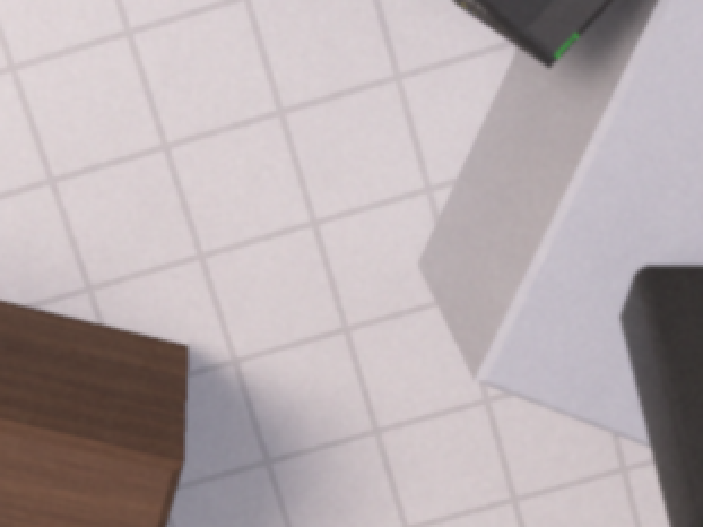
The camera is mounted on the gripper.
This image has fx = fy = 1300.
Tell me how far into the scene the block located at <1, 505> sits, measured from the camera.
The depth is 5.7 in.
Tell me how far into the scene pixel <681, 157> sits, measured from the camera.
The depth is 5.4 in.
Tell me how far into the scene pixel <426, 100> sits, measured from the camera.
The depth is 6.8 in.
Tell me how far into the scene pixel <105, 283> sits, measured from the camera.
The depth is 7.0 in.
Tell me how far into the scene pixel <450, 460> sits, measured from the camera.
The depth is 7.5 in.
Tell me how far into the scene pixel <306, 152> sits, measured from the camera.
The depth is 6.9 in.
